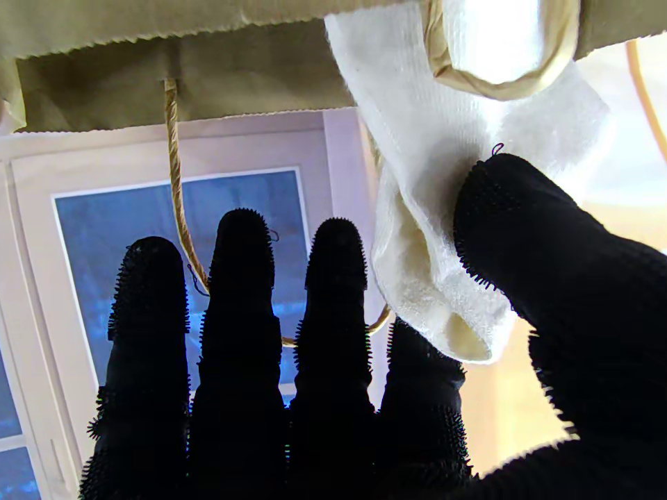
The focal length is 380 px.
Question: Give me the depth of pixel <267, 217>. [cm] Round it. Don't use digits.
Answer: Thirty-five centimetres

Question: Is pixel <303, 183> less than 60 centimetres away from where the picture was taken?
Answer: Yes

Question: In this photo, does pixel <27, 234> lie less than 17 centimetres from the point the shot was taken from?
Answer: No

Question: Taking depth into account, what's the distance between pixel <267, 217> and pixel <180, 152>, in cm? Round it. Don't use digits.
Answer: Nine centimetres

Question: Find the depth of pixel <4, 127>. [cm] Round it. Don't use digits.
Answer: Thirty centimetres

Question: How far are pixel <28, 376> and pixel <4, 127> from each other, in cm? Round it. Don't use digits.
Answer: Twenty-one centimetres

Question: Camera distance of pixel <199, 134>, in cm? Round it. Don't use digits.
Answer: Thirty-three centimetres

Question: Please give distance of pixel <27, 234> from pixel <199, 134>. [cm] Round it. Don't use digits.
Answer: Seventeen centimetres

